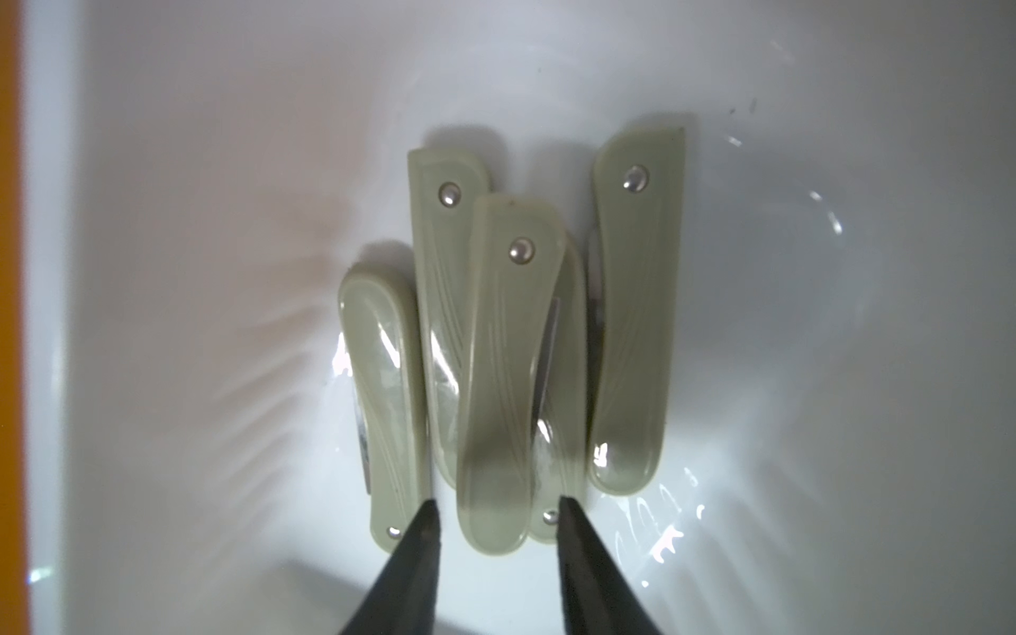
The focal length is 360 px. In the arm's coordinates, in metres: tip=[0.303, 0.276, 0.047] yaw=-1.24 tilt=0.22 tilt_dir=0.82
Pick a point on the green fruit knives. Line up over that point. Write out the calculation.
Green fruit knives: pixel (511, 357)
Spot straight below the gripper: (507, 487)
Gap right in the image ≈ 0.001 m
Gap up in the image ≈ 0.039 m
Image right, in the arm's axes = (cos(yaw), sin(yaw)) = (cos(-1.24), sin(-1.24)) = (0.325, -0.946)
Image up, in the arm's axes = (-sin(yaw), cos(yaw)) = (0.946, 0.325)
Move = gap right × image right + gap up × image up = 0.001 × (0.325, -0.946) + 0.039 × (0.946, 0.325) = (0.037, 0.012) m
Goal = tip + move = (0.303, 0.276) + (0.037, 0.012) = (0.340, 0.288) m
Length of the move = √(0.037² + 0.012²) = 0.039 m
Lined up before moving (within 0.02 m)? 0.039 ≥ 0.02, so no
